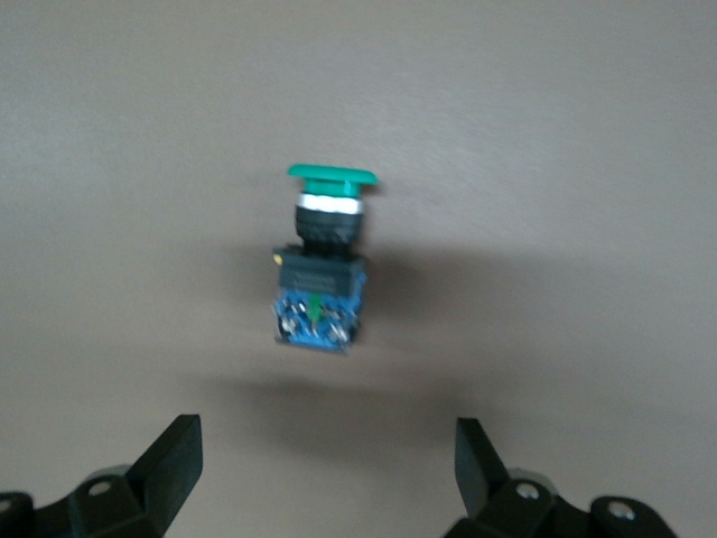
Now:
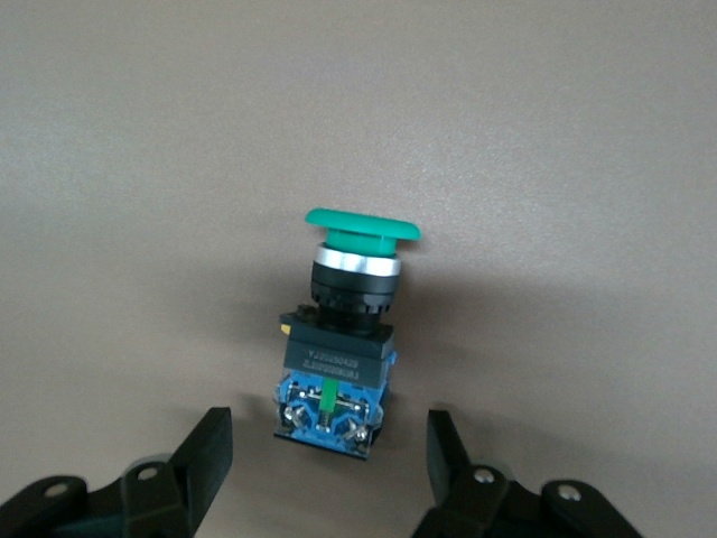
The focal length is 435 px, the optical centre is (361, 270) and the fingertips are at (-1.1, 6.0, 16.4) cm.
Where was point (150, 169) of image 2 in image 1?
[156, 142]
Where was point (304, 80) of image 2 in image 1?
[279, 59]
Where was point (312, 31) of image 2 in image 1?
[282, 18]
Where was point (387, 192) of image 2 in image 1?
[351, 149]
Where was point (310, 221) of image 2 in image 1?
[291, 174]
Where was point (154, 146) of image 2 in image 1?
[158, 122]
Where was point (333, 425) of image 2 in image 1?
[319, 330]
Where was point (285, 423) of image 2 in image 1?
[282, 331]
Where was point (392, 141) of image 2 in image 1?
[354, 108]
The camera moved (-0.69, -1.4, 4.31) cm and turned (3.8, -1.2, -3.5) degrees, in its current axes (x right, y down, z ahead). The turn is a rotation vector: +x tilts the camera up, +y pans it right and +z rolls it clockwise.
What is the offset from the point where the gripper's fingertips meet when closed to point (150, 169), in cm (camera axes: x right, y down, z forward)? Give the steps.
Same point in image 1: (156, 142)
Lens distortion: small
With the camera's turn undone = (156, 142) rotated by (-3.8, 1.2, 3.5) degrees = (178, 162)
Parallax in x = 178 - 150 = 28 px
Pixels from centre = 178 - 361 = -183 px
Depth = (focal length * move right - pixels from centre * move ahead) / parallax = (435 * (-0.69) - (-183) * 4.31) / 28 = (-300.15 - (-788.73)) / 28 = 488.58 / 28 = 17.4 cm
Right of the camera = (x - centre x) * depth / focal length = (150 - 361) * 17.4 / 435 = -8.4 cm
Down from the camera = (y - centre y) * depth / focal length = (169 - 270) * 17.4 / 435 = -4.0 cm
Offset = (right, down, depth) - fingertips = (-8.4, -4.0, 17.4) - (-1.1, 6.0, 16.4) = (-7.3, -10.0, 1.0) cm
Would the fingertips close on that exact spot? no
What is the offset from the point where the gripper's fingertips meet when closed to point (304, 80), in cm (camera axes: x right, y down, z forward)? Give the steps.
Same point in image 1: (279, 59)
Lens distortion: small, but the shift is too small to rely on once the turn is undone
Depth ≈ 16.5 cm
Right of the camera = (x - centre x) * depth / focal length = (304 - 361) * 16.5 / 435 = -2.2 cm
Down from the camera = (y - centre y) * depth / focal length = (80 - 270) * 16.5 / 435 = -7.2 cm
Offset = (right, down, depth) - fingertips = (-2.2, -7.2, 16.5) - (-1.1, 6.0, 16.4) = (-1.1, -13.2, 0.1) cm
Would the fingertips close on that exact spot? no
